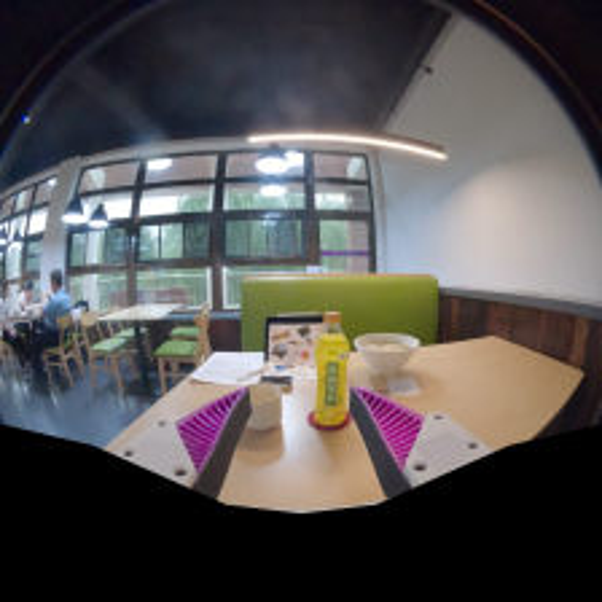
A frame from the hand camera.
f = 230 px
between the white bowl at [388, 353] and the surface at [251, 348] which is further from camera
the surface at [251, 348]
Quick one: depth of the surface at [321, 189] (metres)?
3.142 m
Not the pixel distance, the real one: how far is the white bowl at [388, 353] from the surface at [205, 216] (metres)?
3.124 m
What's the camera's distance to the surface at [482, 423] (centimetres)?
31.5 cm
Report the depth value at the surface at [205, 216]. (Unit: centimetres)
292.9 cm
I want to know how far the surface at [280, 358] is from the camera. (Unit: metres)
0.801 m
